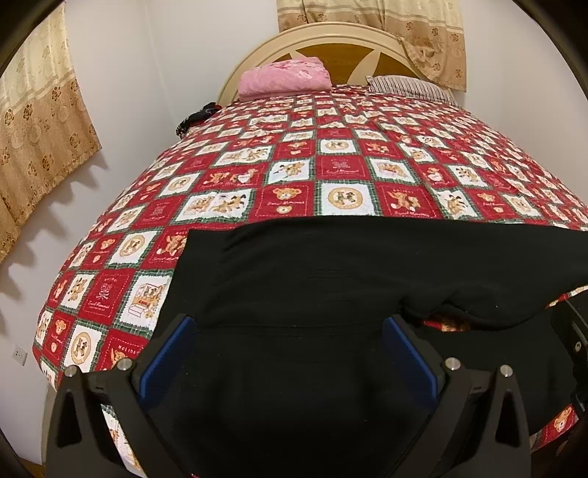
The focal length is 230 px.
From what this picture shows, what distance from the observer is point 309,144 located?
45.8cm

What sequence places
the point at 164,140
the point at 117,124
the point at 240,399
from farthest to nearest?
1. the point at 164,140
2. the point at 117,124
3. the point at 240,399

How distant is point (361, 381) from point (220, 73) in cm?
198.3

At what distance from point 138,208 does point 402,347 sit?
20.18 inches

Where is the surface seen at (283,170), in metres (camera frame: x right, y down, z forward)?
(-0.008, -0.147, 0.392)

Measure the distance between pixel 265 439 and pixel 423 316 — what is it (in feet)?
0.529

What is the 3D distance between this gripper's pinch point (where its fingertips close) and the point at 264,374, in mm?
68

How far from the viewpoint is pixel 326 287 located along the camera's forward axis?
210mm

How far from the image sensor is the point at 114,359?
0.182 metres

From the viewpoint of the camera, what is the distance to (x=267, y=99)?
107.4 cm

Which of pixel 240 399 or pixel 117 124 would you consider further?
pixel 117 124

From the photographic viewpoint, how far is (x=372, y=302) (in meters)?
0.187

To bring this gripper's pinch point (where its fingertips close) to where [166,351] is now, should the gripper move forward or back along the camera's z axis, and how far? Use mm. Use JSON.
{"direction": "back", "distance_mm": 54}

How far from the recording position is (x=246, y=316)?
0.640ft

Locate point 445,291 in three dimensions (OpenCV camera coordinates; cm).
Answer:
(14.5, 3.7, 16.8)

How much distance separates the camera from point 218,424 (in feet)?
0.422

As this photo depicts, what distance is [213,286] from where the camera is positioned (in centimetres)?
22.6

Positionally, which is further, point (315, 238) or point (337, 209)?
point (337, 209)

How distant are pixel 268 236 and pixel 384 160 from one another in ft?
0.952

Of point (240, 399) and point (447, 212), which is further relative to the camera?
point (447, 212)

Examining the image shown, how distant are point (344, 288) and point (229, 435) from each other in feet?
0.542

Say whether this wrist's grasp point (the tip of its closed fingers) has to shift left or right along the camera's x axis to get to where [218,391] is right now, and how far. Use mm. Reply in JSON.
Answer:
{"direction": "left", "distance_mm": 55}

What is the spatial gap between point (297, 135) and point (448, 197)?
39.1cm

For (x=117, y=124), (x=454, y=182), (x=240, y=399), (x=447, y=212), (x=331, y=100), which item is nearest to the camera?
(x=240, y=399)

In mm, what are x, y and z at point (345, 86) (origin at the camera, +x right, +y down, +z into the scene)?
(404, -1151, 1228)

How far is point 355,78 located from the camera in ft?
4.086

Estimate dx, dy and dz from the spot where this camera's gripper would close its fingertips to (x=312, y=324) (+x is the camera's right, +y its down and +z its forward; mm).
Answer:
(21, 28, 54)
